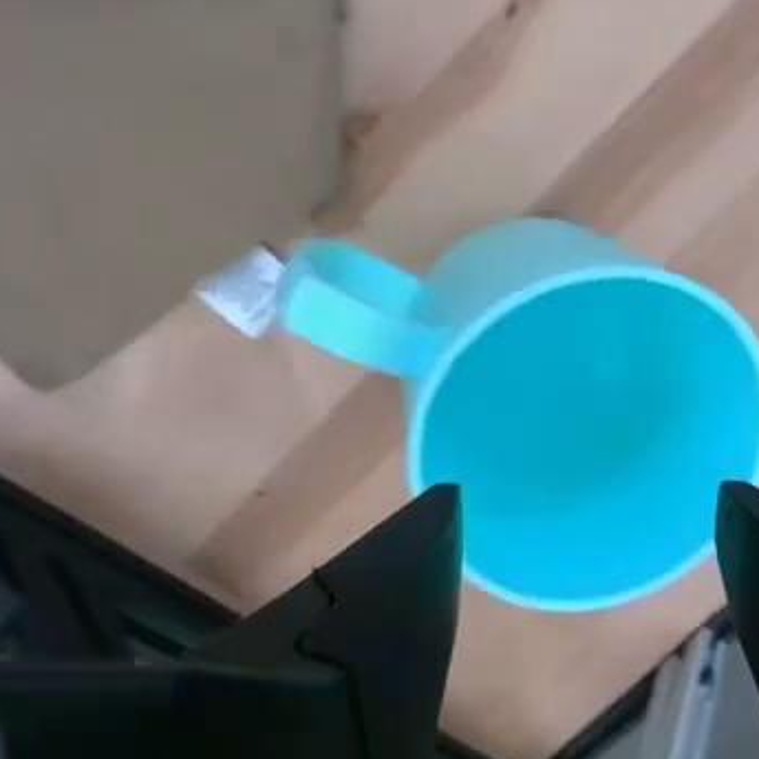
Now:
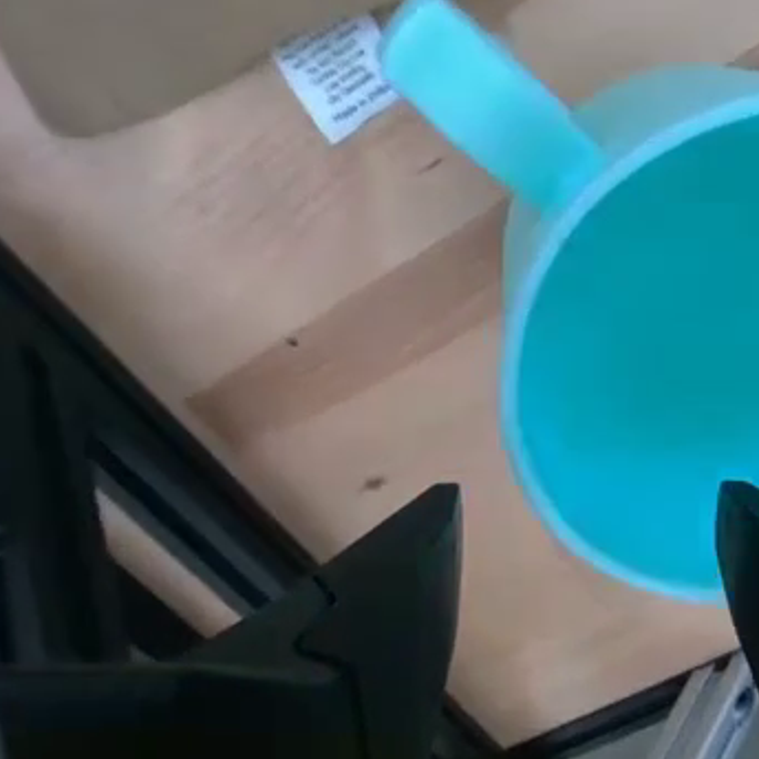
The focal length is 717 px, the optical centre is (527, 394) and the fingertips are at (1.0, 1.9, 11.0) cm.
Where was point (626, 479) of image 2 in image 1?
[535, 531]
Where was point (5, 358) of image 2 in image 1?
[38, 568]
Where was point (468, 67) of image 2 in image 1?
[344, 316]
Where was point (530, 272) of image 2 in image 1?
[415, 419]
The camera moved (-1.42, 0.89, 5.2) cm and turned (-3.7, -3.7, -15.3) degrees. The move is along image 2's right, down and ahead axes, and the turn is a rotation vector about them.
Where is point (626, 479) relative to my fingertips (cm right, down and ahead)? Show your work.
Match in image 1: (535, 531)
Lens distortion: small
Corrected for the turn = (535, 531) rotated by (3.7, 3.7, 15.3) degrees = (551, 488)
Disparity in x = 551 - 626 = -75 px
Pixels from centre = 551 - 527 = 24 px
Depth = (focal length · move right - pixels from centre · move ahead) / disparity = (717 · (-1.42) - 24 · 5.2) / (-75) = (-1018.14 - 124.8) / (-75) = -1142.94 / (-75) = 15.2 cm
Right of the camera = (x - centre x) · depth / focal length = (626 - 527) · 15.2 / 717 = 2.1 cm
Down from the camera = (y - centre y) · depth / focal length = (479 - 394) · 15.2 / 717 = 1.8 cm
From the fingertips = (right, down, depth) - fingertips = (2.1, 1.8, 15.2) - (1.0, 1.9, 11.0) = (1.1, -0.1, 4.2) cm
Would the fingertips close on that exact spot? no
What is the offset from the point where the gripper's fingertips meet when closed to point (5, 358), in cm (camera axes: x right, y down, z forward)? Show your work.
Match in image 1: (38, 568)
Lens distortion: small
Corrected for the turn = (38, 568) rotated by (3.7, 3.7, 15.3) degrees = (85, 392)
Disparity in x = 85 - 5 = 80 px
Pixels from centre = 85 - 527 = -442 px
Depth = (focal length · move right - pixels from centre · move ahead) / disparity = (717 · (-1.42) - (-442) · 5.2) / 80 = (-1018.14 - (-2298.4)) / 80 = 1280.26 / 80 = 16.0 cm
Right of the camera ≈ -11.8 cm
Down from the camera ≈ -0.8 cm
From the fingertips = (right, down, depth) - fingertips = (-11.8, -0.8, 16.0) - (1.0, 1.9, 11.0) = (-12.8, -2.7, 5.0) cm
Would the fingertips close on that exact spot? no
